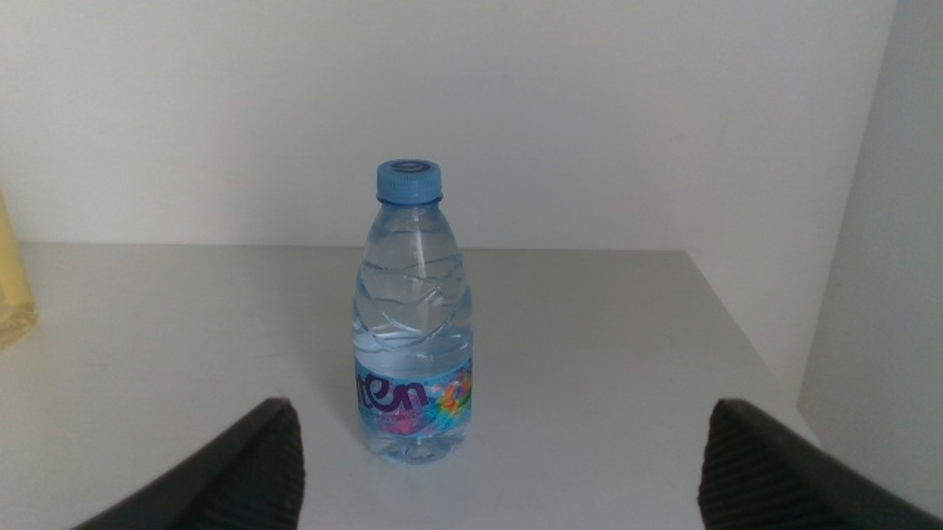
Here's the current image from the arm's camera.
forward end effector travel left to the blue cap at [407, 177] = 21 centimeters
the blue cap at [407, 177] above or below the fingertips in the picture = above
